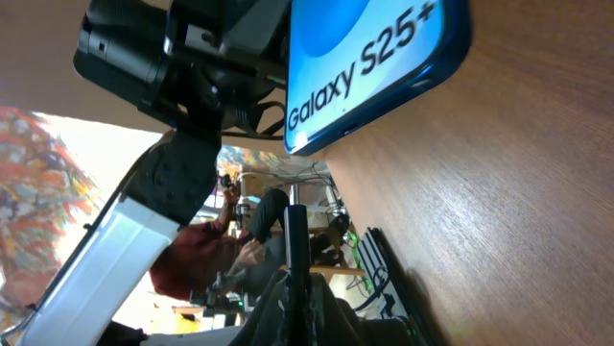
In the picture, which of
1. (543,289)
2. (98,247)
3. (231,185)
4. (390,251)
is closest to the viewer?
(98,247)

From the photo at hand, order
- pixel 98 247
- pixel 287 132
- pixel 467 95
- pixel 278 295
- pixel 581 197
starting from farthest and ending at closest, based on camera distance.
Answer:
pixel 467 95 > pixel 581 197 > pixel 98 247 > pixel 287 132 > pixel 278 295

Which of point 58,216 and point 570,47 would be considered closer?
point 570,47

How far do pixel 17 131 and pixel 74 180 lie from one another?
1.383 feet

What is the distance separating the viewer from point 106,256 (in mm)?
252

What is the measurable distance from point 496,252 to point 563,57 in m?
0.210

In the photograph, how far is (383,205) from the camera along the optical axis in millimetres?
572

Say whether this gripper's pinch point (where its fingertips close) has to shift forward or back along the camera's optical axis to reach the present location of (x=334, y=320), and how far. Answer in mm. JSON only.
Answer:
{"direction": "back", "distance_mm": 31}

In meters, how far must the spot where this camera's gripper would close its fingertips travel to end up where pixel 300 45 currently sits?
0.089

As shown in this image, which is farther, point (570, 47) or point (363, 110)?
point (570, 47)

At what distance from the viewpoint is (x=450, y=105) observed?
43.9 cm

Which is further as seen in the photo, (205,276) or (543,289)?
(205,276)

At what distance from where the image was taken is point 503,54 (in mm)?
366

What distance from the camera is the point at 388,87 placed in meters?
0.074

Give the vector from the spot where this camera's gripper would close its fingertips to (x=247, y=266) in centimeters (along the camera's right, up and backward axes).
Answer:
(-27.7, -42.6, -143.8)

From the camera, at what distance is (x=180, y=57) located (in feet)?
0.542

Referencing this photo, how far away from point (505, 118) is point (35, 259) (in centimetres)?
309.8

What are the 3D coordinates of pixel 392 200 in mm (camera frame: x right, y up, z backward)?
(155, -48, -544)

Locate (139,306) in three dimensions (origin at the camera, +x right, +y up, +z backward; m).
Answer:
(-1.283, -1.036, -2.407)

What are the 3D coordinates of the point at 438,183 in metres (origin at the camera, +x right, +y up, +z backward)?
(0.191, -0.014, -0.442)

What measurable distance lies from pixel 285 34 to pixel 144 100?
0.430ft

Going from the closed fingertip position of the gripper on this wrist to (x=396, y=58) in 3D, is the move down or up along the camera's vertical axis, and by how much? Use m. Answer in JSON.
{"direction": "up", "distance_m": 0.062}

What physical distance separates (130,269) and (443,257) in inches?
14.61

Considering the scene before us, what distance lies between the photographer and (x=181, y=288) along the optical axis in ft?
5.034

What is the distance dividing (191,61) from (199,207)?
125mm

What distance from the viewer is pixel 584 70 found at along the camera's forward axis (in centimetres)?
28.3

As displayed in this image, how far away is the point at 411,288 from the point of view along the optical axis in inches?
18.56
